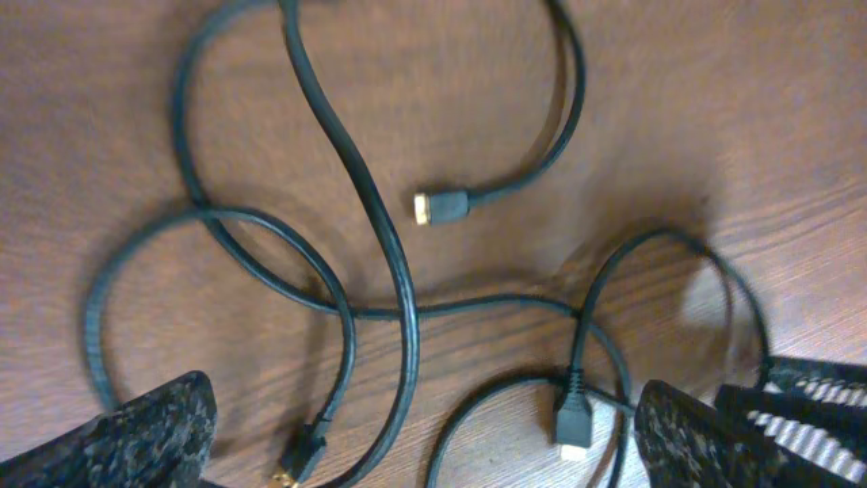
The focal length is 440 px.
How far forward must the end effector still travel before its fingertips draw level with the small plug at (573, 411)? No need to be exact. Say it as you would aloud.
One hundred one millimetres.
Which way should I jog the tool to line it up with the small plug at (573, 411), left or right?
Right.
